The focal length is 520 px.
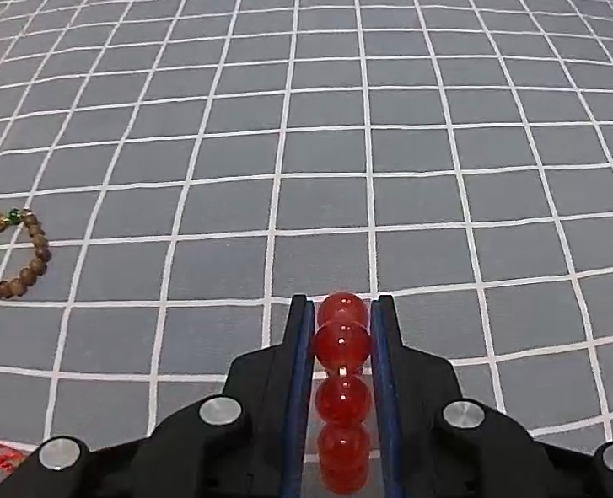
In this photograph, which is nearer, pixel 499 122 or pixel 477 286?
pixel 477 286

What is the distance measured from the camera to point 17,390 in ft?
0.696

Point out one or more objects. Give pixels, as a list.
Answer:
- red bead bracelet (344, 386)

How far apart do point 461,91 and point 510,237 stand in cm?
11.7

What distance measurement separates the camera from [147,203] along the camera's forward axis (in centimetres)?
27.1

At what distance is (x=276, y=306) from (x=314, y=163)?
88mm

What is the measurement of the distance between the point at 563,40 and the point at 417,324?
0.275 m

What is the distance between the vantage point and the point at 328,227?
0.258 meters

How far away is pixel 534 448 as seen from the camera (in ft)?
0.221

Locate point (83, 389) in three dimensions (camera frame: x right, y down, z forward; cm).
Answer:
(-10.1, 6.6, 21.4)

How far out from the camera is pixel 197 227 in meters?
0.261

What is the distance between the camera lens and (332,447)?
10.7cm

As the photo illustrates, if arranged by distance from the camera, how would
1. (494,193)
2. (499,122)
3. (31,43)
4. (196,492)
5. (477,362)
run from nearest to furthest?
(196,492), (477,362), (494,193), (499,122), (31,43)

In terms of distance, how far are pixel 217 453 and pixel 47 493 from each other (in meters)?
0.027

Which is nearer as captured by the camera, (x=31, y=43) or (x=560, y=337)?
(x=560, y=337)

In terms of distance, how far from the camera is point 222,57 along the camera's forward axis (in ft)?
1.133

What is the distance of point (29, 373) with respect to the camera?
0.217 m

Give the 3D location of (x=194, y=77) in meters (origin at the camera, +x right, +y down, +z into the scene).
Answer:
(-0.077, -0.114, 0.332)
